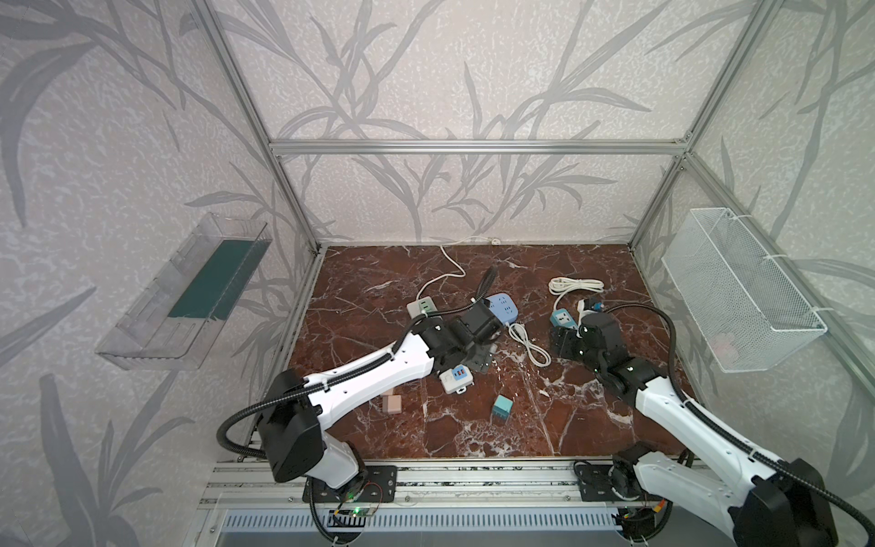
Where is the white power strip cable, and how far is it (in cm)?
(446, 276), 115.0 cm
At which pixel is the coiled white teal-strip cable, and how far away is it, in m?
(559, 286), 1.099 m
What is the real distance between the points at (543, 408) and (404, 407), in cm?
36.3
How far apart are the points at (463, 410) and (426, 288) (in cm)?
41.4
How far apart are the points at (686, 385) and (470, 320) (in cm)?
71.1
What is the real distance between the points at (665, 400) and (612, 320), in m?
0.157
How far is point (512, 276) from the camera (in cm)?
115.8
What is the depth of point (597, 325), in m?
0.633
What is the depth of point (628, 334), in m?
1.016
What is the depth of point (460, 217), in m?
1.208
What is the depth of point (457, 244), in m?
1.257
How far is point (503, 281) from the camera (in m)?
1.145
